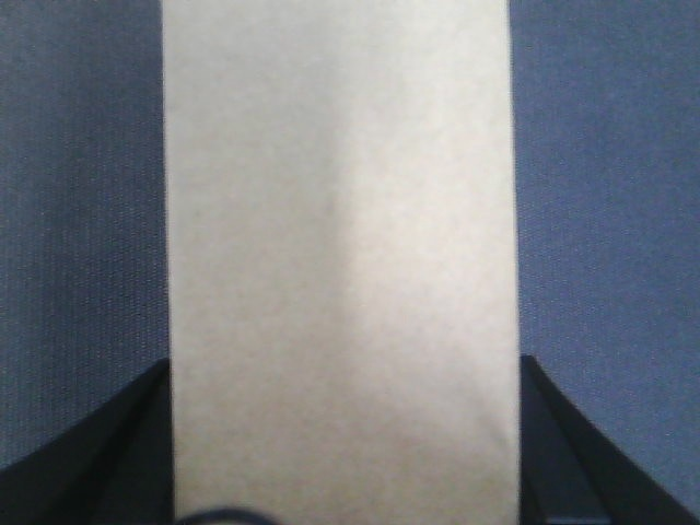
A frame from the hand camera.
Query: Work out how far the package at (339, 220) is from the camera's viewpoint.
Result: approx. 0.080 metres
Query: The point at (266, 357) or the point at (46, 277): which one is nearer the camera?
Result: the point at (266, 357)
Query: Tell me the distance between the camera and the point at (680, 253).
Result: approx. 0.241 metres
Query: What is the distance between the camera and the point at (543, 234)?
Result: approx. 0.239 metres
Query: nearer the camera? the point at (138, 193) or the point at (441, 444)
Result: the point at (441, 444)
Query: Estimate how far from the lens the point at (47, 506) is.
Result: approx. 0.065 metres
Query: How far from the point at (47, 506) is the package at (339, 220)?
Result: approx. 0.052 metres
